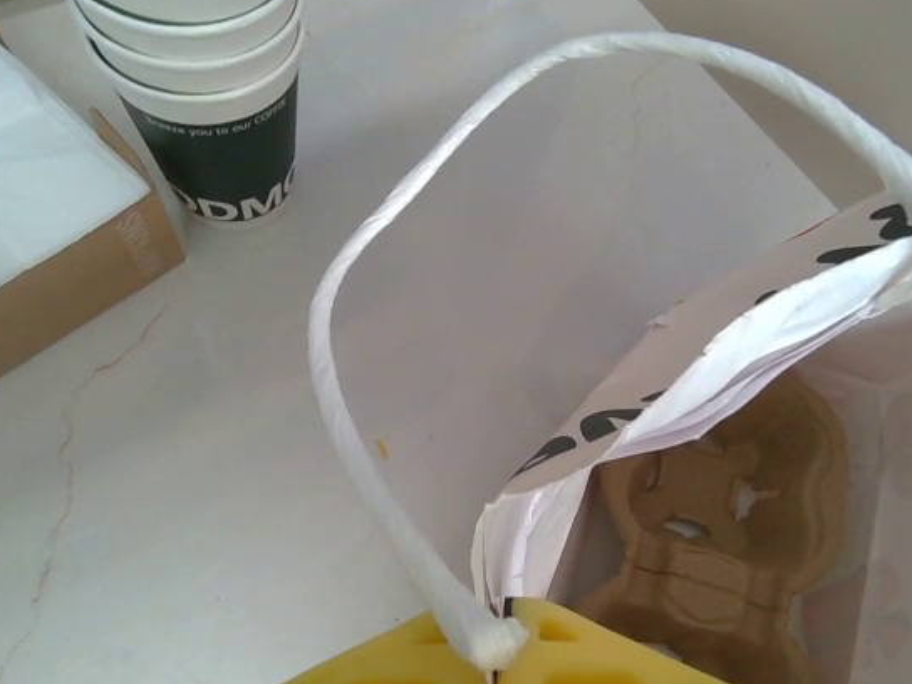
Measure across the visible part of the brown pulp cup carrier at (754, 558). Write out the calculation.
Actual size ≈ 8.3 cm
Edges: (624, 541), (829, 568)
Size in pixels = √((829 − 624)² + (568 − 541)²) = 207 px
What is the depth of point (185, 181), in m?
0.318
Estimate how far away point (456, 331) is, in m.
0.365
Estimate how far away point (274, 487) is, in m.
0.315
